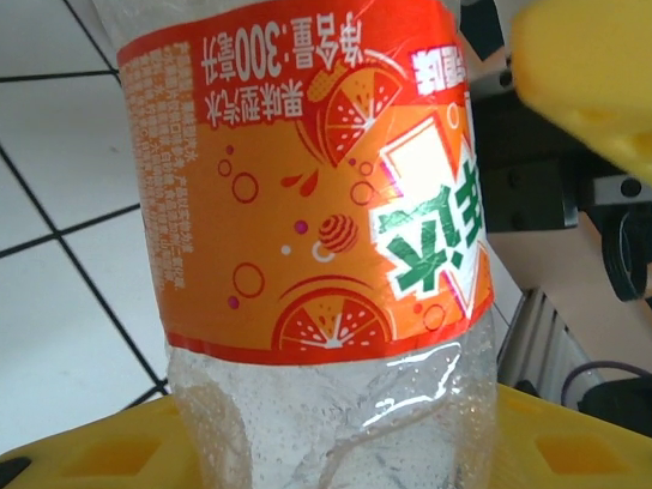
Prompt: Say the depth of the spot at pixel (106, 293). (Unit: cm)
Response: 26.4 cm

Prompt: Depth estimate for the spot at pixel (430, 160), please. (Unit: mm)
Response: 68 mm

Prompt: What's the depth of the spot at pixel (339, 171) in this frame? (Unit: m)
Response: 0.065 m

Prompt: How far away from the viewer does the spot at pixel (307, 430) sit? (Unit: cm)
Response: 6.7 cm

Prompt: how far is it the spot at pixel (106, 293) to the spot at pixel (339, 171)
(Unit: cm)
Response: 23.7 cm

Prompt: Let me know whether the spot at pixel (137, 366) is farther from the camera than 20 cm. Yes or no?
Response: yes

